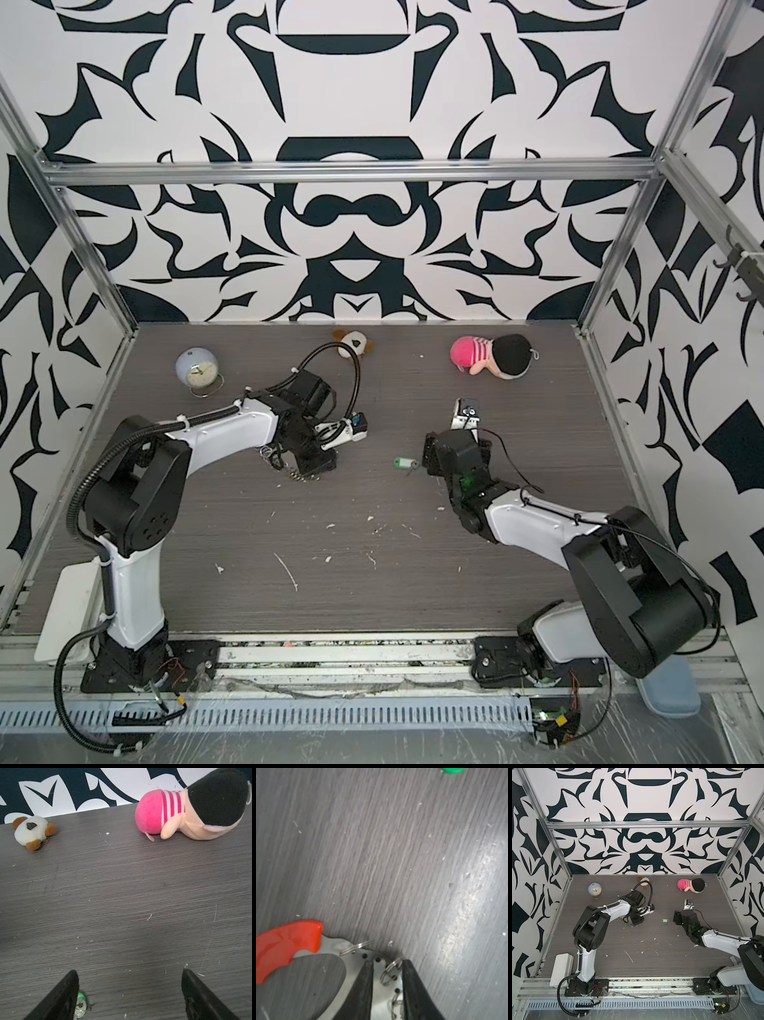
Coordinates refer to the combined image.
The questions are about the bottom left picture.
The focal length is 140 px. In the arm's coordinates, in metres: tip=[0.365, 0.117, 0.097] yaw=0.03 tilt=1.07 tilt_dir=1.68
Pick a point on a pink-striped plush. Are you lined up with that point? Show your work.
Pink-striped plush: at (189, 809)
Where the gripper would land, going straight down: (140, 985)
Gap right in the image ≈ 0.098 m
Gap up in the image ≈ 0.232 m
Image right, in the arm's axes = (cos(yaw), sin(yaw)) = (cos(0.03), sin(0.03)) = (1.000, 0.030)
Image up, in the arm's axes = (-sin(yaw), cos(yaw)) = (-0.030, 1.000)
Move = gap right · image right + gap up · image up = 0.098 · (1.000, 0.030) + 0.232 · (-0.030, 1.000) = (0.091, 0.235) m
Target = tip + move = (0.365, 0.117) + (0.091, 0.235) = (0.456, 0.352) m
Length of the move = √(0.091² + 0.235²) = 0.252 m
Lined up (within 0.02 m)? 0.252 ≥ 0.02, so no
